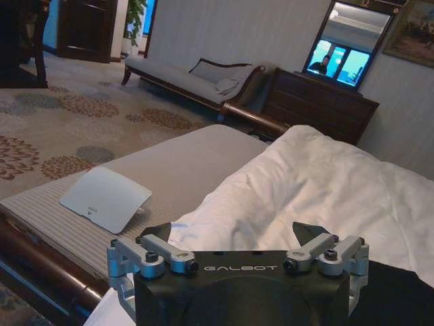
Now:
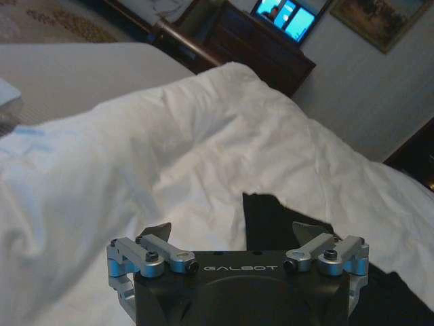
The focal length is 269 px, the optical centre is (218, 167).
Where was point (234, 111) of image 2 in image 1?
[304, 175]
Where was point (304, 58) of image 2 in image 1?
[365, 99]
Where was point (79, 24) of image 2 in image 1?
[160, 115]
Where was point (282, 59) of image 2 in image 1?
[341, 106]
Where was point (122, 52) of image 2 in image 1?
[201, 137]
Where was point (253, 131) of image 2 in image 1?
[324, 191]
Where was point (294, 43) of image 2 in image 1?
[351, 87]
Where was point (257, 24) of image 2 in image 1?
[309, 80]
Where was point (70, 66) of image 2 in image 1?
[169, 160]
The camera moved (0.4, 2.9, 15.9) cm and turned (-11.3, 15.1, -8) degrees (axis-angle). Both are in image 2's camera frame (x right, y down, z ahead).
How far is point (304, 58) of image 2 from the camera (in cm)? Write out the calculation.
In image 1: (365, 99)
Lens distortion: small
Corrected for the turn = (365, 99) rotated by (11.3, -15.1, 8) degrees = (300, 66)
Shift in y = 66 - 58 = 8 px, too small to triangulate
Depth ~ 270.5 cm
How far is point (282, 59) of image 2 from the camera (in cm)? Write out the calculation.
In image 1: (341, 106)
Lens distortion: small
Corrected for the turn = (341, 106) rotated by (11.3, -15.1, 8) degrees = (278, 68)
Shift in y = 68 - 59 = 9 px, too small to triangulate
Depth ~ 274.9 cm
